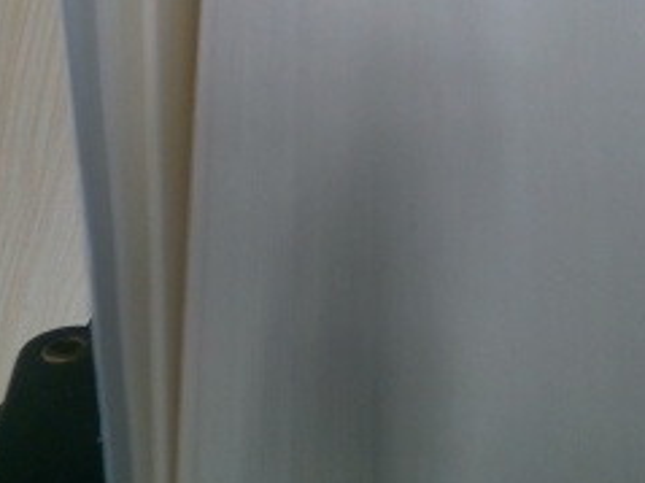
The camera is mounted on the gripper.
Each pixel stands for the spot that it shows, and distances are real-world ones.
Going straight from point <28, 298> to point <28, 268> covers 14 mm.
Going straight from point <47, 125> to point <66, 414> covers 248 mm.
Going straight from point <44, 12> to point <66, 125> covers 62 mm.
